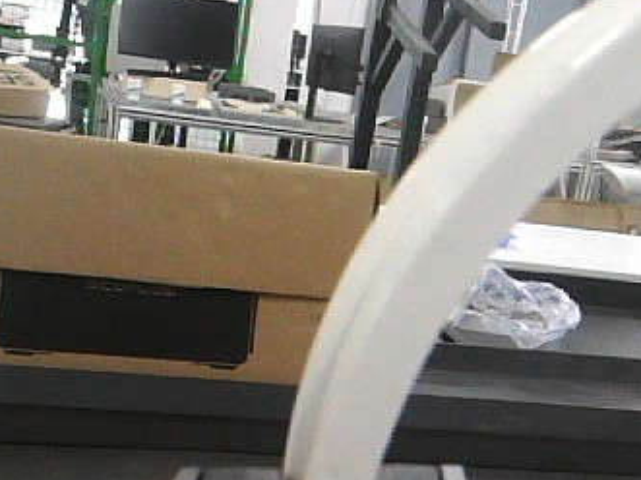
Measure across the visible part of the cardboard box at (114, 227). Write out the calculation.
Actual size ≈ 20.8 cm
Edge pixels: (98, 368), (125, 143)
Size in the image = √((125 − 98)² + (368 − 143)²) = 227 px
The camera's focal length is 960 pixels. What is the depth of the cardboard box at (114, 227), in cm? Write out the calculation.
Distance from the camera = focal length × actual size ÷ size in the image = 960 × 20.8 ÷ 227 = 88.0 cm
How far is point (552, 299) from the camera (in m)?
1.741
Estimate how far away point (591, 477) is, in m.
0.993
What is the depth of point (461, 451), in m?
0.964
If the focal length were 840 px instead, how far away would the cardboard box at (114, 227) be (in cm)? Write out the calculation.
Distance from the camera = focal length × actual size ÷ size in the image = 840 × 20.8 ÷ 227 = 77.0 cm
